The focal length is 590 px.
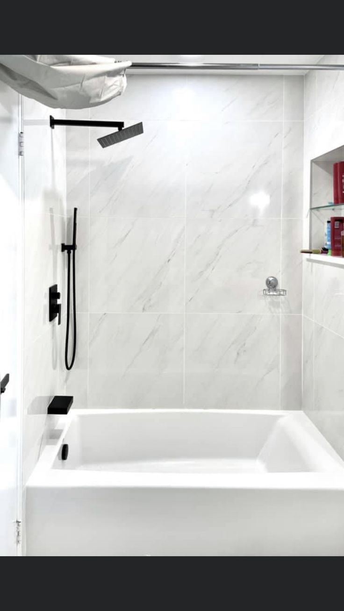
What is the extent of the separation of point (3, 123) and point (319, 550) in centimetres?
222

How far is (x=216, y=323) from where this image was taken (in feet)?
12.2

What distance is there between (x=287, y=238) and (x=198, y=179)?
2.20ft

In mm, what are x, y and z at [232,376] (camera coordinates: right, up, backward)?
(385, -451, -3732)

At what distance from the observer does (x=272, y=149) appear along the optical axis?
11.9ft

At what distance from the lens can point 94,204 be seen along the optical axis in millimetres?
3650

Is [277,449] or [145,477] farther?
[277,449]

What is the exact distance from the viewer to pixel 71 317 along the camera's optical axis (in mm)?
3686

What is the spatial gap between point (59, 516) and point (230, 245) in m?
1.91

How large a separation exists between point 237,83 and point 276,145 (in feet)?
1.45

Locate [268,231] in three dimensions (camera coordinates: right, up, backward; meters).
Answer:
(0.60, 0.46, -3.67)

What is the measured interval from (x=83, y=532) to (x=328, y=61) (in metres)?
2.74

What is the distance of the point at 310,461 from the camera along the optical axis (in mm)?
2971

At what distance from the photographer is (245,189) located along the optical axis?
3.64 m

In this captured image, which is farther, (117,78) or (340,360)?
(340,360)

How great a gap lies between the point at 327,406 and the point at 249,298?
0.87 metres

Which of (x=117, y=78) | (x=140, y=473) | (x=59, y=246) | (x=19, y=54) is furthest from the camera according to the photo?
(x=59, y=246)

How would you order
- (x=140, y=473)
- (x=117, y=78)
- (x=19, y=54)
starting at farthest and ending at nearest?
(x=140, y=473), (x=117, y=78), (x=19, y=54)

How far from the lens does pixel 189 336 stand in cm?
371

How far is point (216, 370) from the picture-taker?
12.2 ft

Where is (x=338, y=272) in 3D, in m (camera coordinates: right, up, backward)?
(0.83, 0.17, -2.94)

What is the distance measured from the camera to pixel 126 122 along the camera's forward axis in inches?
142

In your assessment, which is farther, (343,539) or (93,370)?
(93,370)
